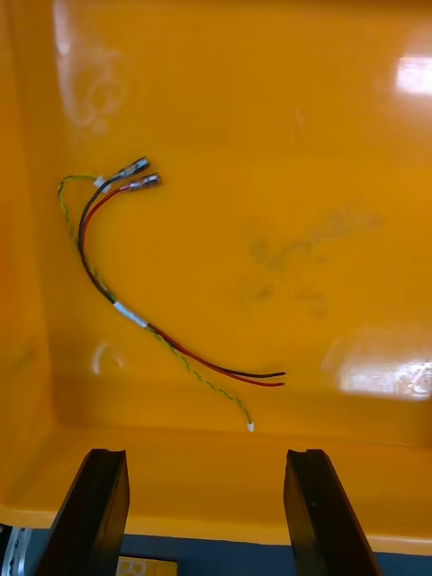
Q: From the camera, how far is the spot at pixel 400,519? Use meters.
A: Somewhere near 0.203 m.
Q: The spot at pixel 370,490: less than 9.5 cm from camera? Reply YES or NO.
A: NO.
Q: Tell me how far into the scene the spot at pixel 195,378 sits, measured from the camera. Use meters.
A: Roughly 0.238 m.
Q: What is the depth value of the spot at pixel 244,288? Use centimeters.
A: It's about 21.4 cm away.
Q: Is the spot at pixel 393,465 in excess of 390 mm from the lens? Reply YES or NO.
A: NO.
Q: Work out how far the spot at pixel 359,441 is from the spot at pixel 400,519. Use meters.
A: About 0.056 m, straight-line.
